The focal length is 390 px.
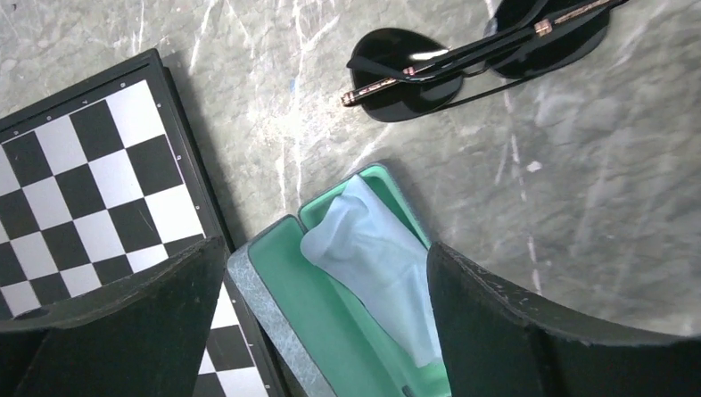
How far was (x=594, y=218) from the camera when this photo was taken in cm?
22.7

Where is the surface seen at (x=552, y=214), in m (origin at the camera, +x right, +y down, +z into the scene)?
(0.120, 0.010, 0.232)

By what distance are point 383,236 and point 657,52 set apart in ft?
0.572

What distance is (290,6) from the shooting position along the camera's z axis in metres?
0.236

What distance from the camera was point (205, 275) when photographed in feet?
0.415

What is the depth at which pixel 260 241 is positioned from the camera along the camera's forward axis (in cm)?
20.4

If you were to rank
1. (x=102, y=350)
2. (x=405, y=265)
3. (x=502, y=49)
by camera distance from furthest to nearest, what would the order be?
1. (x=405, y=265)
2. (x=502, y=49)
3. (x=102, y=350)

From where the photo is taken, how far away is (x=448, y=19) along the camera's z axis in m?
0.219

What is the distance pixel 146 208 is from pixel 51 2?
0.165m

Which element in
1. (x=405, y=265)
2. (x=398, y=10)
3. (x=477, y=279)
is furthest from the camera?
(x=405, y=265)

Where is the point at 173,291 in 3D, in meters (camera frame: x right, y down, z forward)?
(-0.048, 0.025, 0.102)

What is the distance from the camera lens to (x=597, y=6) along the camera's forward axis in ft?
0.601

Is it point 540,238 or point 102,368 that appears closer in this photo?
point 102,368

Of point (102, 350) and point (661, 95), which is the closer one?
point (102, 350)

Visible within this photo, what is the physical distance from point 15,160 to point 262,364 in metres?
0.244

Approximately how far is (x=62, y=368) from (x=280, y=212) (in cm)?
20.9

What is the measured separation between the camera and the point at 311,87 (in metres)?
0.245

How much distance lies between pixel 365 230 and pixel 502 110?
0.353 feet

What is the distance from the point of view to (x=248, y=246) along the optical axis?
19.2 cm

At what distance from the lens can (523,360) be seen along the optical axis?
7.1 cm

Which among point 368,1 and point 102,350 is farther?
point 368,1

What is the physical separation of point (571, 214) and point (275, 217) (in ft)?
0.618

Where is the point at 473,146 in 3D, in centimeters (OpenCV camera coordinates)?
(7.3, -3.1, 23.2)
